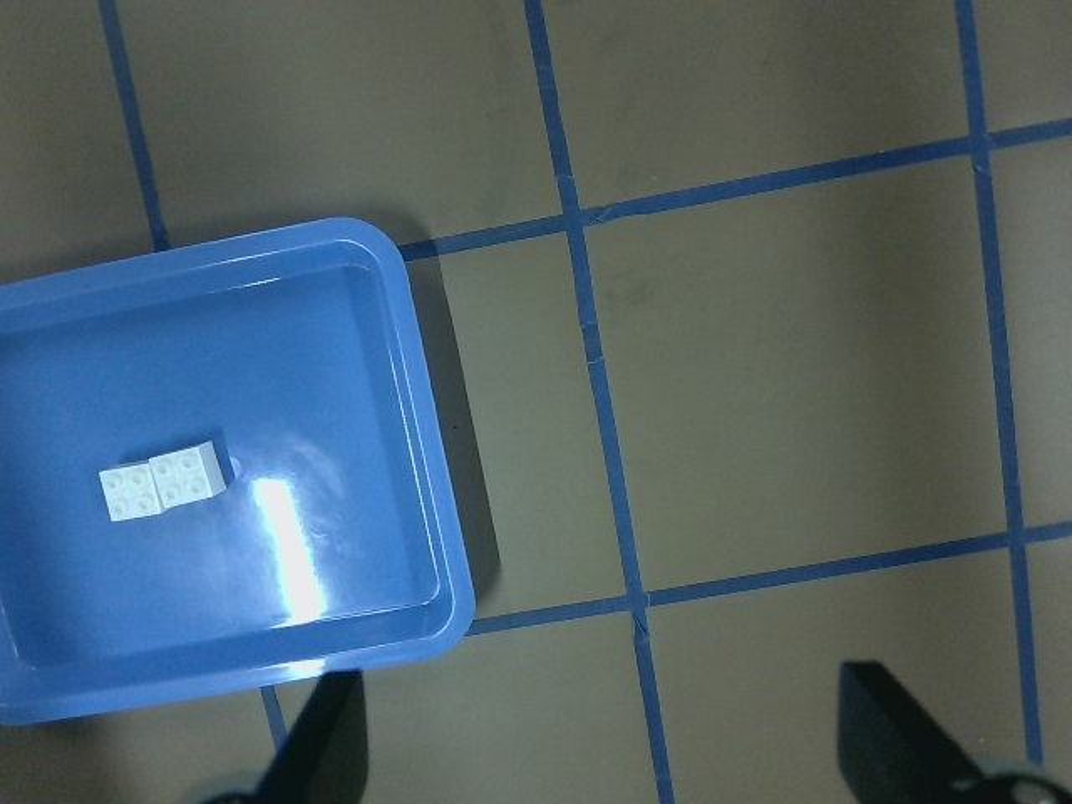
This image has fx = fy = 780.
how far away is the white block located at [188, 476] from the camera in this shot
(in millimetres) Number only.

468

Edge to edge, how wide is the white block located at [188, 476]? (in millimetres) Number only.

37

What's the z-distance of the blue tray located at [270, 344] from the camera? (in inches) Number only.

18.6

